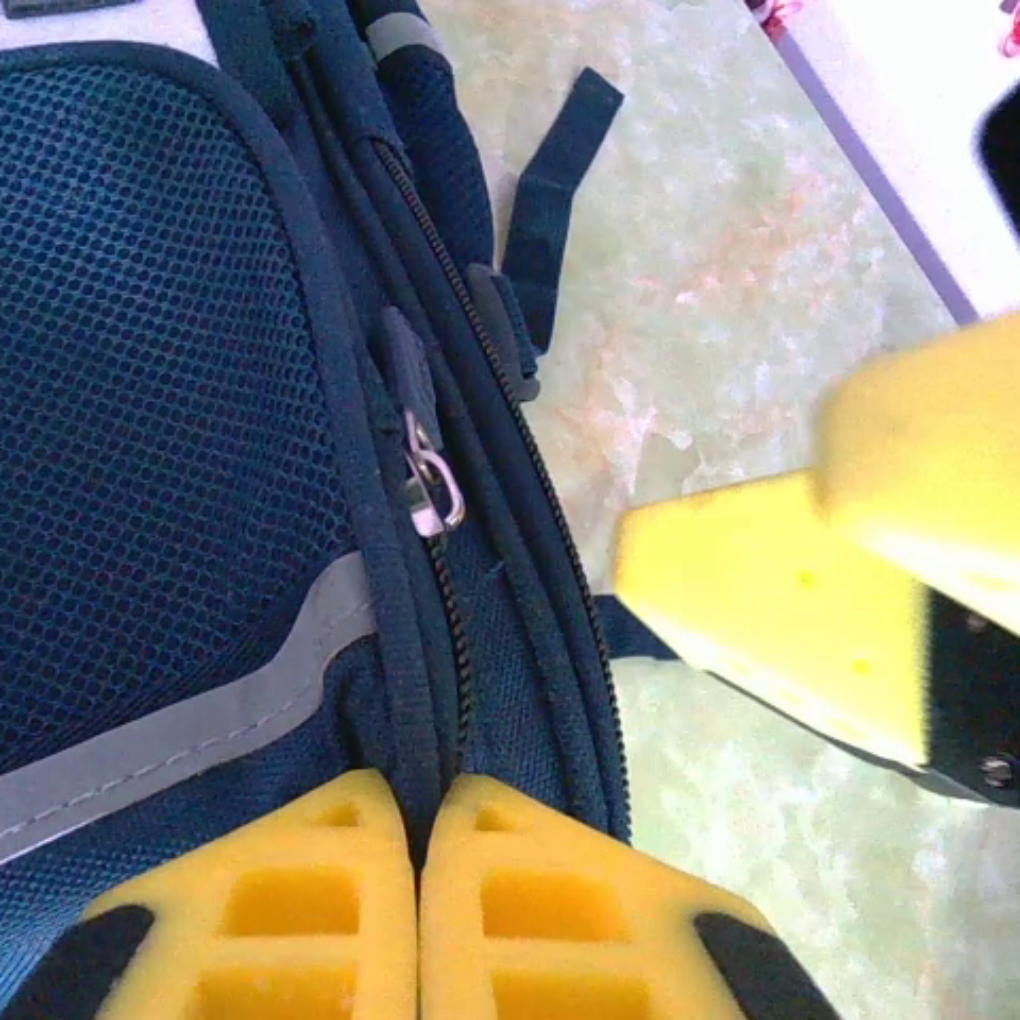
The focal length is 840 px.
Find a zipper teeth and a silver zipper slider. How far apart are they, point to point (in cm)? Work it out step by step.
Zipper teeth: at (389, 160), depth ≈ 11.3 cm
Silver zipper slider: at (432, 472), depth ≈ 9.6 cm
Difference in the image plane ≈ 4.3 cm
Depth difference = 11.3 − 9.6 = 1.7 cm
Distance = √(difference in the image plane² + depth difference²) = √(4.3² + 1.7²) = 4.6 cm
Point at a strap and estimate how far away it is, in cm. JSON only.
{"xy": [540, 222], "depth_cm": 35.9}
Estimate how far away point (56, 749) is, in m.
0.096
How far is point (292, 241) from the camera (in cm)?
10.5
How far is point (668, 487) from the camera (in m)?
0.349
